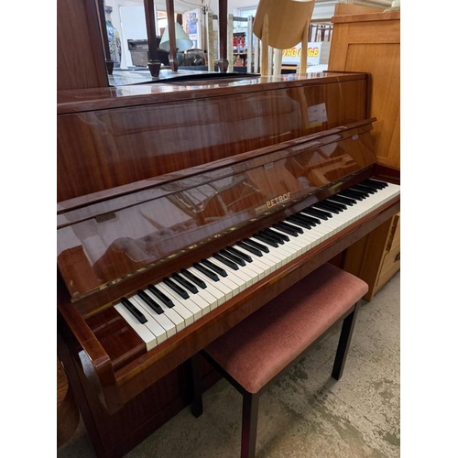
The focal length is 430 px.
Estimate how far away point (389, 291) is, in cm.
252.2
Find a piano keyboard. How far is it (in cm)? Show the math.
Position in the image: (244, 264)
Edges: (131, 324), (395, 184)
Size in pixels = √((395 - 131)² + (324 - 184)²) = 299 px
Real size ≈ 93.7 cm
Depth = focal length × real size / size in pixels = 430 × 93.7 / 299 = 134.8 cm
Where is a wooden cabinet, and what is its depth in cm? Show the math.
Position in the image: (383, 67)
Edges: (369, 9), (380, 287)
Size in pixels = √((380 - 369)² + (287 - 9)²) = 278 px
Real size ≈ 132.4 cm
Depth = focal length × real size / size in pixels = 430 × 132.4 / 278 = 204.8 cm
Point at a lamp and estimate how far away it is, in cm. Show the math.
Position in the image: (179, 39)
Edges: (161, 38), (191, 41)
Size in pixels = √((191 - 161)² + (41 - 38)²) = 30 px
Real size ≈ 30.7 cm
Depth = focal length × real size / size in pixels = 430 × 30.7 / 30 = 440.0 cm
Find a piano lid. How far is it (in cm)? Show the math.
Position in the image: (197, 204)
Edges: (57, 256), (370, 141)
Size in pixels = √((370 - 57)² + (256 - 141)²) = 333 px
Real size ≈ 104.5 cm
Depth = focal length × real size / size in pixels = 430 × 104.5 / 333 = 134.9 cm
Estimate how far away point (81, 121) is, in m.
1.18
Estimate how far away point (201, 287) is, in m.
1.27
